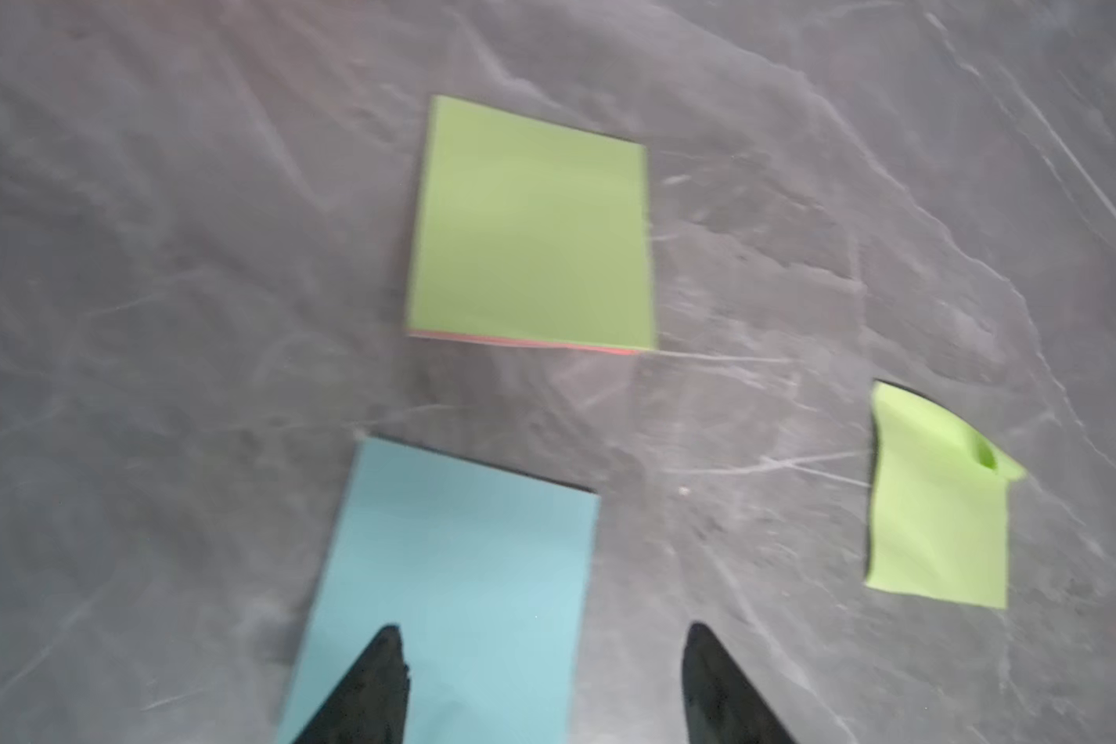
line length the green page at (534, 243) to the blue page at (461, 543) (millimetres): 90
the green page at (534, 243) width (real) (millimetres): 78
